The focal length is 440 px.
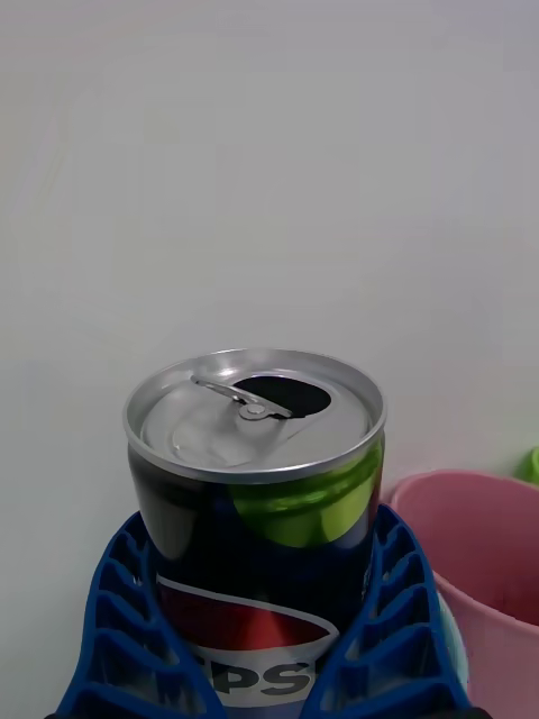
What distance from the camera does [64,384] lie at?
22.6 cm

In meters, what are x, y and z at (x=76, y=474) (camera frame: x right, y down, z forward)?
(-0.105, 0.062, 0.243)

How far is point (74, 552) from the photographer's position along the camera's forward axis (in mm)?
256

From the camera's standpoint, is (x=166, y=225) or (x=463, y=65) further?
(x=463, y=65)

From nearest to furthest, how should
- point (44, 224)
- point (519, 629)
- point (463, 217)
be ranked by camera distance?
point (44, 224)
point (519, 629)
point (463, 217)

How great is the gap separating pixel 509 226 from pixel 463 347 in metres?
0.092

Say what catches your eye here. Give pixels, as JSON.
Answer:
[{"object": "aluminum can", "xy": [256, 517]}]

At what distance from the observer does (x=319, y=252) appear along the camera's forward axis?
10.27 inches

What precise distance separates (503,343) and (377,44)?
23.4cm

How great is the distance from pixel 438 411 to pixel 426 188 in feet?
0.550

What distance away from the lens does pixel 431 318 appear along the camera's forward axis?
313 mm

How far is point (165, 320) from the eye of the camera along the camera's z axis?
23.7 cm

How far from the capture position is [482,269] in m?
0.318

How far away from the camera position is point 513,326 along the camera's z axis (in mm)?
350

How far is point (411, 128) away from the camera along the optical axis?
0.260 m

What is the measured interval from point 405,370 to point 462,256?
8.8cm

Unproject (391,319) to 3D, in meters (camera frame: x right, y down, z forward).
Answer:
(0.084, -0.029, 0.298)

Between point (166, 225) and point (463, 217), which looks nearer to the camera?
point (166, 225)
